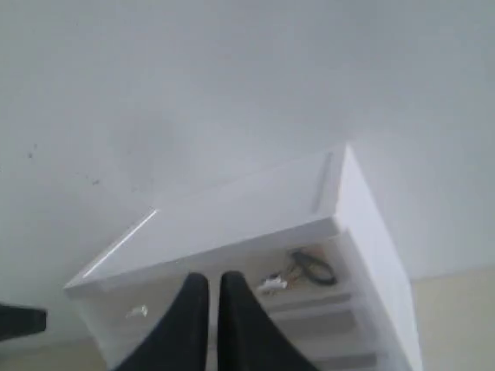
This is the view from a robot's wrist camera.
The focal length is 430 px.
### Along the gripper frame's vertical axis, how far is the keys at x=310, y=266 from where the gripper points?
The up/down move of the end effector in its own frame that lines it up with the keys at x=310, y=266 is 14.7 centimetres down.

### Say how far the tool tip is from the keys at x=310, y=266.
The fingertips are 31.7 centimetres from the keys at x=310, y=266.

